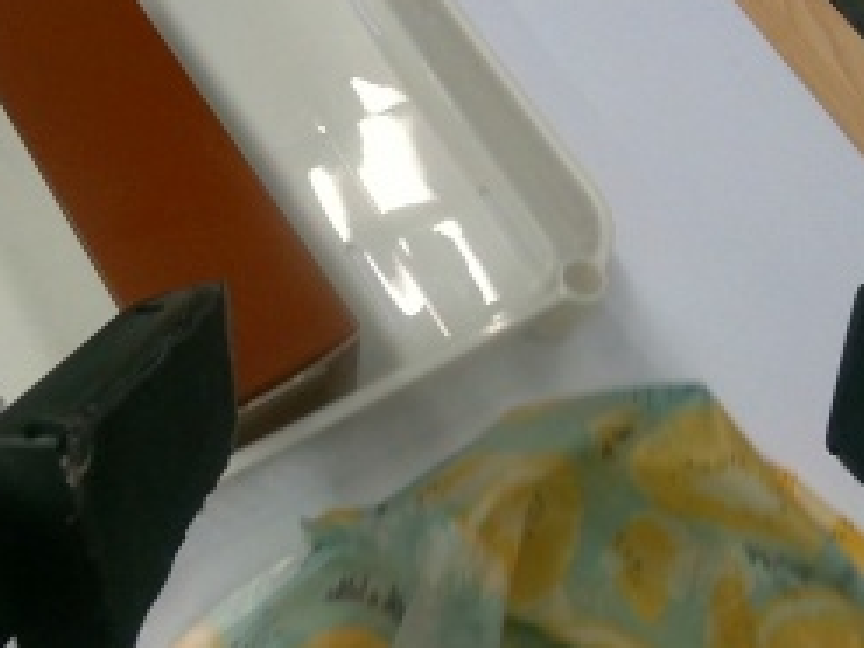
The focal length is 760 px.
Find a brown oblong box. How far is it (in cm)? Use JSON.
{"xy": [176, 218], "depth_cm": 19.7}
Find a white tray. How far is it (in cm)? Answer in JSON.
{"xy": [438, 201], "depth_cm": 28.0}
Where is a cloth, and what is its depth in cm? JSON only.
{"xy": [603, 565], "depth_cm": 20.9}
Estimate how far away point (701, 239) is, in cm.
29.7
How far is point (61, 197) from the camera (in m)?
0.196
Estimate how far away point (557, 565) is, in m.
0.203
